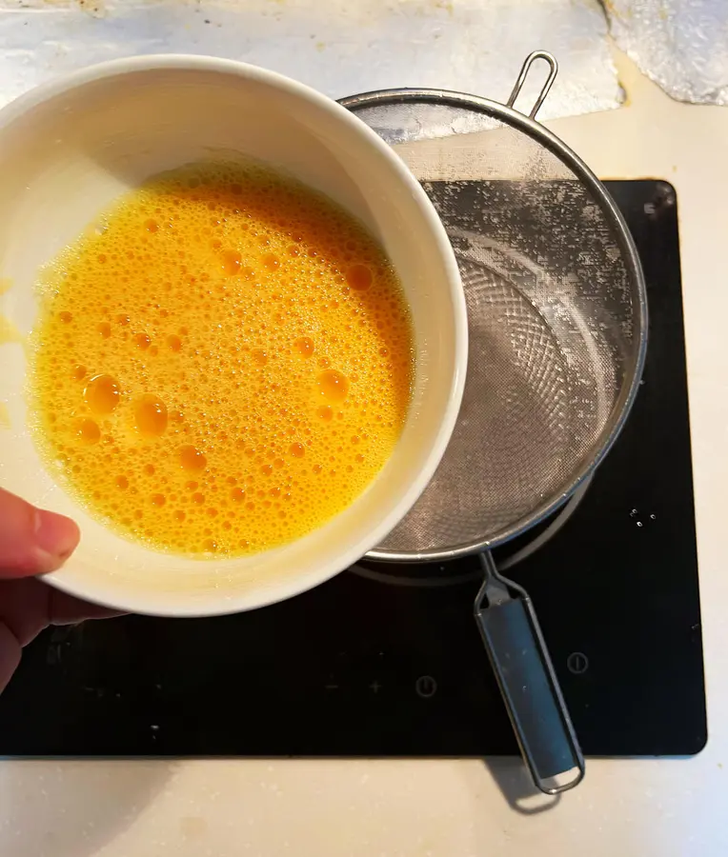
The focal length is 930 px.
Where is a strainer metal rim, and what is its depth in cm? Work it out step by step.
Pixel: (629, 264)
Endpoints: (511, 108), (541, 519)
Apparent span = sqrt((541 - 511)^2 + (519 - 108)^2) = 412 px
Actual span ≈ 16.9 cm
Depth = focal length * actual span / apparent span = 930 * 16.9 / 412 = 38.1 cm
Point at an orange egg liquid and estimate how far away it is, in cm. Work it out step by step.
Pixel: (219, 362)
Endpoints: (108, 522), (331, 202)
Apparent span = sqrt((331 - 108)^2 + (522 - 202)^2) = 390 px
Actual span ≈ 12.1 cm
Depth = focal length * actual span / apparent span = 930 * 12.1 / 390 = 28.9 cm
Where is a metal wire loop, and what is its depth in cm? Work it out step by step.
Pixel: (525, 75)
Endpoints: (528, 116), (548, 51)
Apparent span = sqrt((548 - 528)^2 + (116 - 51)^2) = 68 px
Actual span ≈ 2.8 cm
Depth = focal length * actual span / apparent span = 930 * 2.8 / 68 = 38.3 cm
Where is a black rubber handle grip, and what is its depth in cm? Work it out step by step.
Pixel: (529, 685)
Endpoints: (487, 555), (565, 789)
Apparent span = sqrt((565 - 487)^2 + (789 - 555)^2) = 247 px
Actual span ≈ 9.8 cm
Depth = focal length * actual span / apparent span = 930 * 9.8 / 247 = 36.9 cm
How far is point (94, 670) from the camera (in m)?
0.386
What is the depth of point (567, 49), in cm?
44.0
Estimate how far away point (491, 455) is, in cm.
38.5
